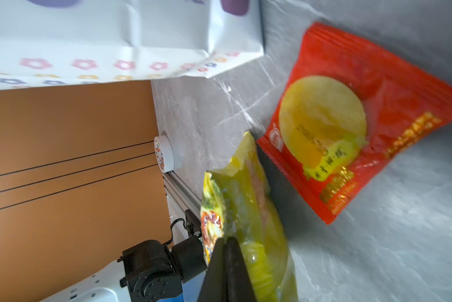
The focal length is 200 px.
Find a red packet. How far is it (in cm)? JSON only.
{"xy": [411, 103], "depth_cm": 9.0}
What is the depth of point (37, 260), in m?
0.506
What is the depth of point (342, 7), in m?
0.116
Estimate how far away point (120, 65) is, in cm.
14.1
